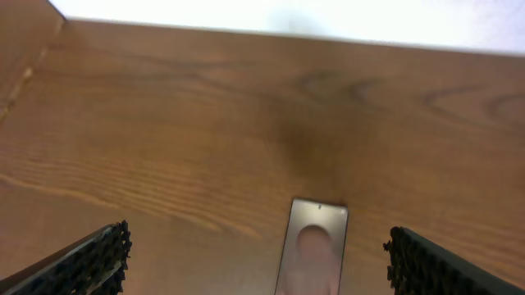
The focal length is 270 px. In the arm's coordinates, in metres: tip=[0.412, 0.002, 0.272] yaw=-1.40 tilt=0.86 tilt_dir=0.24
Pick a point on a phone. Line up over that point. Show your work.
Phone: pixel (310, 269)
Where the gripper would land: (281, 255)
Error right in the image ≈ 0.036 m
Error up in the image ≈ -0.016 m
Image right, in the arm's axes = (cos(yaw), sin(yaw)) = (cos(-1.40), sin(-1.40)) = (0.170, -0.985)
Image up, in the arm's axes = (-sin(yaw), cos(yaw)) = (0.985, 0.170)
Move = error right · image right + error up · image up = 0.036 · (0.170, -0.985) + (-0.016) · (0.985, 0.170) = (-0.010, -0.038) m
Target = tip + move = (0.412, 0.002) + (-0.010, -0.038) = (0.402, -0.036) m
Length of the move = √((-0.010)² + (-0.038)²) = 0.039 m
Lined up to begin with (within 0.02 m)? 0.039 ≥ 0.02, so no
